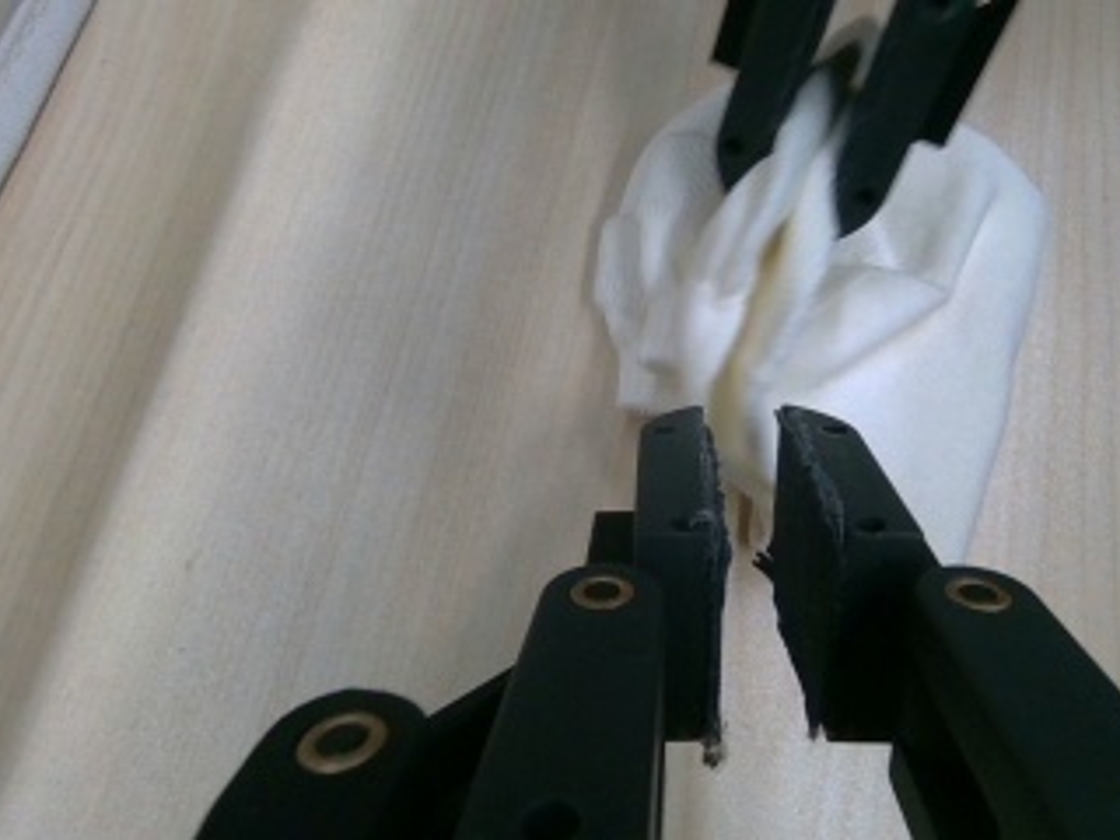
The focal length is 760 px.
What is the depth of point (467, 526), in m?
0.134
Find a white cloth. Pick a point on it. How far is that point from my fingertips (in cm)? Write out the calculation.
Where the fingertips would meet: at (740, 471), depth ≈ 11.4 cm
White cloth: at (764, 316), depth ≈ 9.9 cm
Forward = object depth - fingertip depth = 9.9 - 11.4 = -1.5 cm
Right of the fingertips ≈ 0.2 cm
Down from the fingertips ≈ -2.1 cm
Distance = sqrt(forward^2 + right^2 + down^2) = sqrt((-1.5)^2 + 0.2^2 + (-2.1)^2) = 2.6 cm
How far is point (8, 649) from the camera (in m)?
0.120
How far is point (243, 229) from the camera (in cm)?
14.3
